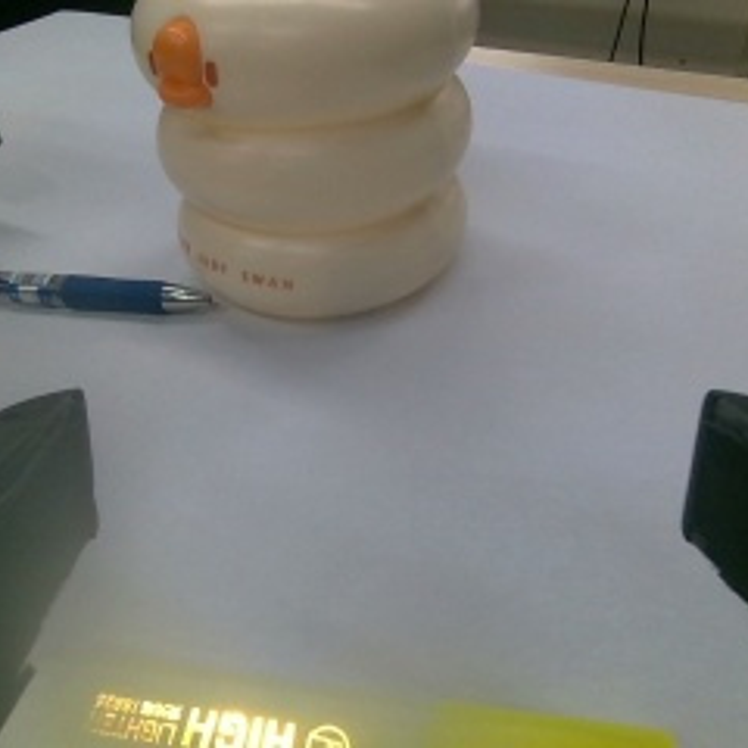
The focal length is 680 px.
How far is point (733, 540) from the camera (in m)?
0.083
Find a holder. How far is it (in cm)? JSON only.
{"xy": [322, 157], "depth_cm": 18.6}
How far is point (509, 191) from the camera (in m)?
0.285
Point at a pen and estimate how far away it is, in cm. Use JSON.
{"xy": [32, 291], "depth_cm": 24.1}
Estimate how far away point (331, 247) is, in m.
0.204
